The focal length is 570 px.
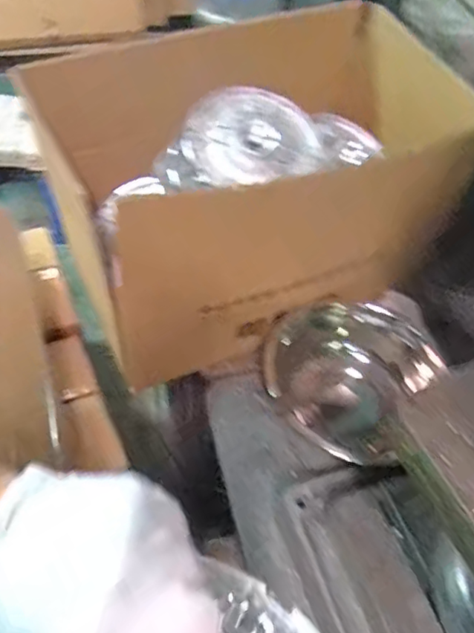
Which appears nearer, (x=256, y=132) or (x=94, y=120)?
(x=256, y=132)

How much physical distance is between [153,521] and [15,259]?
723 millimetres

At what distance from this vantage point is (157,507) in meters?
0.261

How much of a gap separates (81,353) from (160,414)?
0.900ft

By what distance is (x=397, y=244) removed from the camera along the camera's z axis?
735mm

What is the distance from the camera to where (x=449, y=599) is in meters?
0.516

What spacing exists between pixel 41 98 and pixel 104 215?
166 millimetres

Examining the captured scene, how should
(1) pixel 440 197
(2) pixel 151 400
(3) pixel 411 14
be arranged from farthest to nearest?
1. (3) pixel 411 14
2. (2) pixel 151 400
3. (1) pixel 440 197

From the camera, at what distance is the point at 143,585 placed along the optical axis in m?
0.229

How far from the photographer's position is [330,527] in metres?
0.588

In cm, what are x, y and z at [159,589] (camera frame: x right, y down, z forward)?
(-3.2, 11.1, 23.2)

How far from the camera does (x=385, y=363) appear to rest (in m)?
0.705

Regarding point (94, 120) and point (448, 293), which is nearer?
point (94, 120)

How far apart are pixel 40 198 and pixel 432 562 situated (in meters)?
1.768

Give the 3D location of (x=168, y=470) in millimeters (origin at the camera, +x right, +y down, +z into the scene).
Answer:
(-134, 300, 1108)

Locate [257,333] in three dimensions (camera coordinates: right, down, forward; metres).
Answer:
(0.027, 0.022, 0.744)

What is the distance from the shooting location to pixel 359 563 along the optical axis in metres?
0.560

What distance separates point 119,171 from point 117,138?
0.047 metres

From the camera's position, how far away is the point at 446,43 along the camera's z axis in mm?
1548

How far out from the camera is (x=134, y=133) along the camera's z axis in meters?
0.733

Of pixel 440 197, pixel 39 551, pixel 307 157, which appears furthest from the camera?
pixel 440 197

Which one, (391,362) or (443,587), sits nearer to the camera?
(443,587)

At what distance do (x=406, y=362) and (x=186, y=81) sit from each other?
1.434 ft
